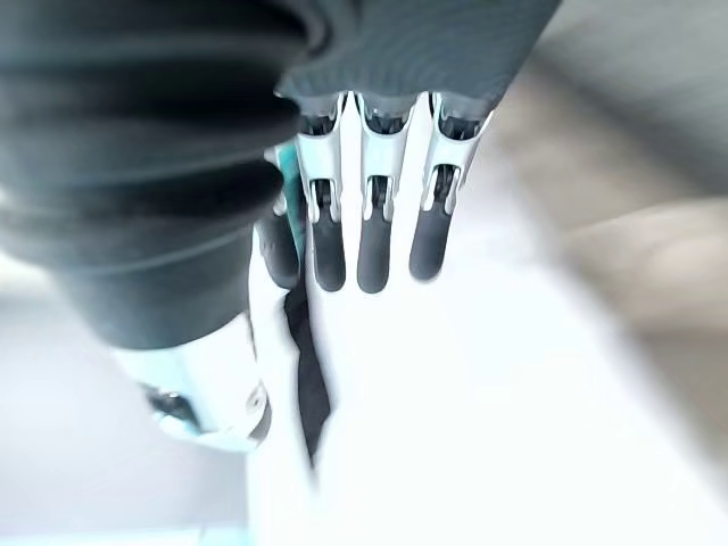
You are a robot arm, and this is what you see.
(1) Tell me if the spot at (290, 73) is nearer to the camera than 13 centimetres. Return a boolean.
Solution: True
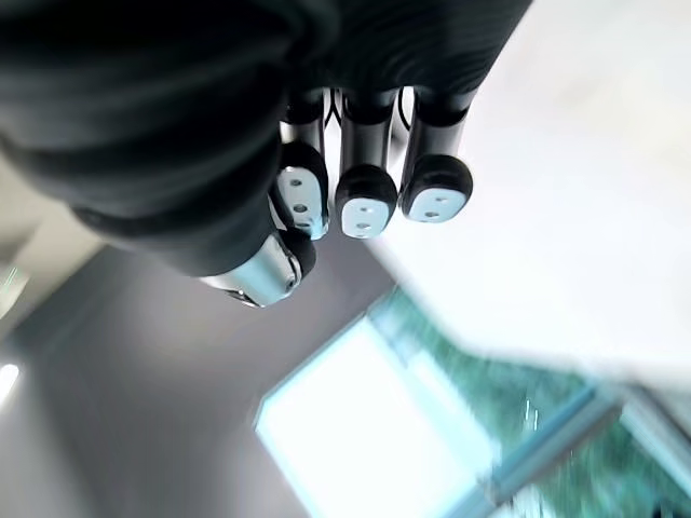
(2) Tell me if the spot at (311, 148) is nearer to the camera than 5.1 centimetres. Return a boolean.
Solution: False
